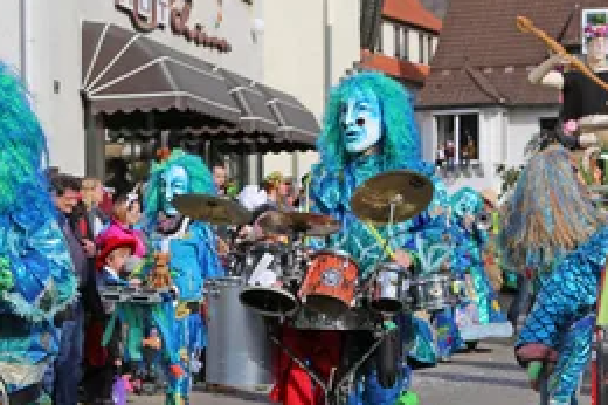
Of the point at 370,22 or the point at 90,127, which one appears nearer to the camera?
the point at 90,127

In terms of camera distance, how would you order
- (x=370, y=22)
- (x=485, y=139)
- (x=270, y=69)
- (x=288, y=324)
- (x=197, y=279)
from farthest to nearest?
(x=485, y=139) → (x=370, y=22) → (x=270, y=69) → (x=197, y=279) → (x=288, y=324)

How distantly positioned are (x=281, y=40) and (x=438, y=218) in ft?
93.2

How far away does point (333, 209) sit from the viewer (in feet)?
28.0

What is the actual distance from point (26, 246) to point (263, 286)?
2.56m

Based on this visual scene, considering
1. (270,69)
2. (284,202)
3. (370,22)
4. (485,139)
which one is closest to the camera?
(284,202)

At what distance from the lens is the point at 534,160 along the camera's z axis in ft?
42.8

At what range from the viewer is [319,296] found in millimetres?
7972

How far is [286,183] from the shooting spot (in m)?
19.5

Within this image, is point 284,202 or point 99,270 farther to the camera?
point 284,202

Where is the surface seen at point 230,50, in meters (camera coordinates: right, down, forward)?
(-1.05, -2.16, 25.92)

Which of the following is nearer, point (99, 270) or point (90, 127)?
point (99, 270)

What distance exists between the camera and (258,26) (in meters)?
27.5

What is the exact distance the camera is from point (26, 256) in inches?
216

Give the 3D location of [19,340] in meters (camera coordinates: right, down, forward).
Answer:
(-0.86, 0.42, 5.46)

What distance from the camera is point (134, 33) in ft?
66.4

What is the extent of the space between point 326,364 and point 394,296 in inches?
26.7

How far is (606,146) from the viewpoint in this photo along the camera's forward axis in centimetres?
1703

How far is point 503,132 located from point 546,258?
5662 centimetres

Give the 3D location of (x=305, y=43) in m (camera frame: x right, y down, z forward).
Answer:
(0.02, -3.18, 36.59)

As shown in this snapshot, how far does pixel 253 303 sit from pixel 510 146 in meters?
61.9

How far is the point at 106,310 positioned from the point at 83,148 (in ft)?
21.0

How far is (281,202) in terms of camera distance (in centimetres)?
1774
